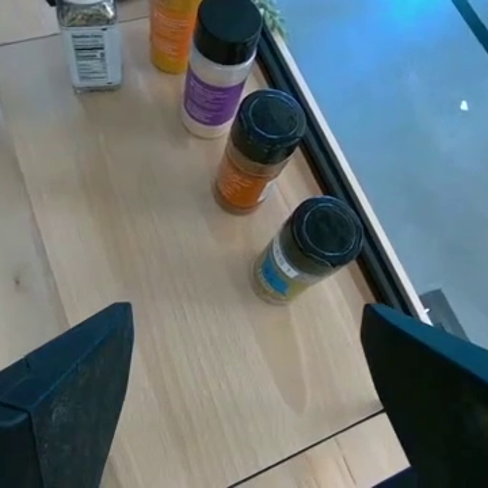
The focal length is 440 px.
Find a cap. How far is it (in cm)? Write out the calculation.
Position in the image: (235, 45)
Edges: (194, 32), (259, 32)
Size in pixels = 259 − 194 = 65 px
Actual size ≈ 4.3 cm
Distance = focal length × actual size ÷ size in pixels = 440 × 4.3 ÷ 65 = 29.1 cm
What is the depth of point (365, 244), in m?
0.41
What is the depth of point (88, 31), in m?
0.33
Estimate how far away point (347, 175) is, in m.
0.43
